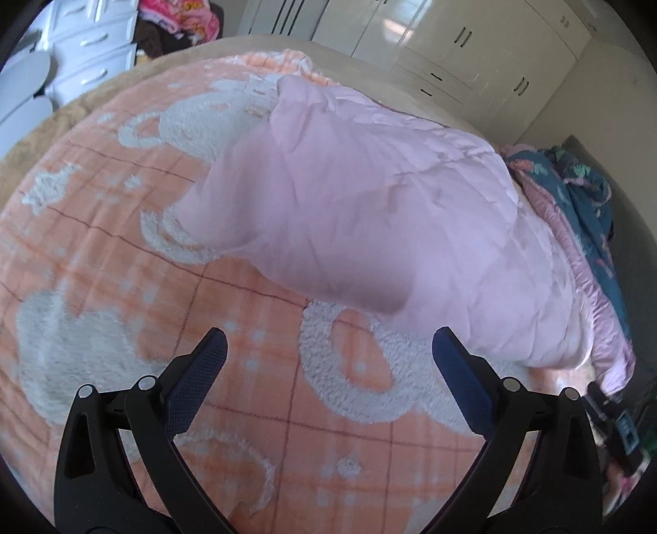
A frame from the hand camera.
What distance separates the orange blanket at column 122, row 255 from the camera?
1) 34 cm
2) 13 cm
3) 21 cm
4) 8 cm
2
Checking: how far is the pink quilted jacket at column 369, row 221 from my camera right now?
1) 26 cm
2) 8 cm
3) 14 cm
3
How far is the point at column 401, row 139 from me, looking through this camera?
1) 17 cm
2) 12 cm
1
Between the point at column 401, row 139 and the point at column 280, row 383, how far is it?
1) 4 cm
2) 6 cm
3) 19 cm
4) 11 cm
3
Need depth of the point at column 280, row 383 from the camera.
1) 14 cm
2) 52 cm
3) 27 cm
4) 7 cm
1
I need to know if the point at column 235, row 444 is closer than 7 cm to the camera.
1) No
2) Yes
1
